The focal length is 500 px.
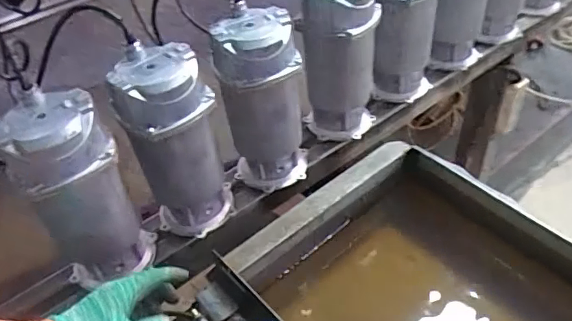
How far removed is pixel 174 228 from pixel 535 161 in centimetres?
155.5

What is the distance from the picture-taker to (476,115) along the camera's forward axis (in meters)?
1.43

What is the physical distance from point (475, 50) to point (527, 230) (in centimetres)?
48.0

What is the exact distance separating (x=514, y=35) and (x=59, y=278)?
111.7 centimetres

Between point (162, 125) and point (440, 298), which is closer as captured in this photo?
point (162, 125)

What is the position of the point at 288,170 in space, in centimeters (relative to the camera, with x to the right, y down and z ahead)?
(0.4, 1.8, 91.6)

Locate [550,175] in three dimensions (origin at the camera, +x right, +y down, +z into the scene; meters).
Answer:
(1.071, 0.059, 2.043)

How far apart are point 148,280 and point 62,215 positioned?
0.588 feet

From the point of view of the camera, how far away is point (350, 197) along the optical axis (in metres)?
0.90

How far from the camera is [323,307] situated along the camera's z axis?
94.1cm

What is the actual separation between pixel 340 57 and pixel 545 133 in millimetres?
1433

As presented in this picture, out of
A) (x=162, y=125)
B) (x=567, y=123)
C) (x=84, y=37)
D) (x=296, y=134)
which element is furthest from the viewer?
(x=567, y=123)

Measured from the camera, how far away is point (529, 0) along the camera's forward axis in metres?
1.23

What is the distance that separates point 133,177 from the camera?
3.269 feet

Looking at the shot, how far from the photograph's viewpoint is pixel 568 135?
1956 mm

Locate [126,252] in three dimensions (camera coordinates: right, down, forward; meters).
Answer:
(-0.247, 0.142, 0.780)

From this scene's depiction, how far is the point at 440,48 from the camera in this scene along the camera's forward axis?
1101mm

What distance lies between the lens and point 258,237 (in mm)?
831

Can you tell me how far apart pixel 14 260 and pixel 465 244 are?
82.2 centimetres

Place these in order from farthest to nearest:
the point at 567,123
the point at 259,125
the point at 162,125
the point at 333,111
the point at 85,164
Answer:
the point at 567,123 > the point at 333,111 > the point at 259,125 > the point at 162,125 > the point at 85,164

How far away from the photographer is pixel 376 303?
950 mm

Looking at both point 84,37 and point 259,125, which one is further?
point 84,37

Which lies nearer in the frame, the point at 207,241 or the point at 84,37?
the point at 207,241
